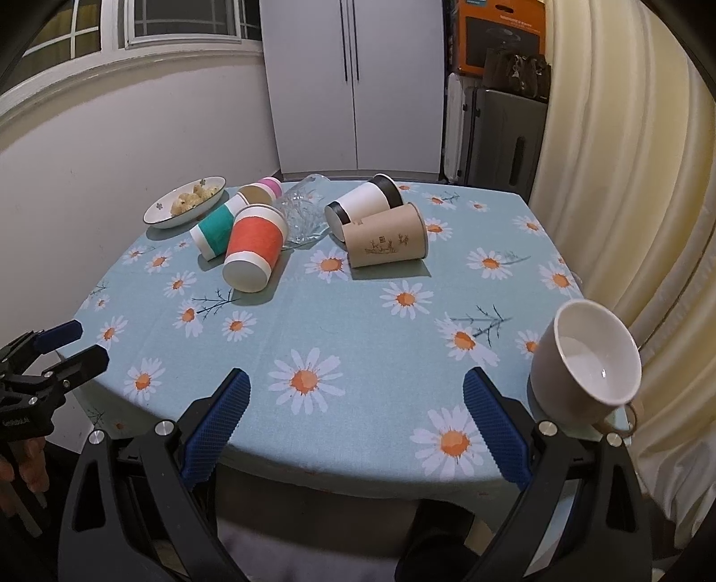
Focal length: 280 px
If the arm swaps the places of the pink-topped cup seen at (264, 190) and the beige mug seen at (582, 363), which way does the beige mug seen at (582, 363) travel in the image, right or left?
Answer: Left.
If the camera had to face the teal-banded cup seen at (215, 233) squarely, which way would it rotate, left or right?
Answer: Left.
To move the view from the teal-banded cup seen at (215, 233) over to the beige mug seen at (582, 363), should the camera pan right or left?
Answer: Right.
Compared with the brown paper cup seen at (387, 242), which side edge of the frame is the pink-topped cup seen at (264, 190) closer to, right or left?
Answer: Left.
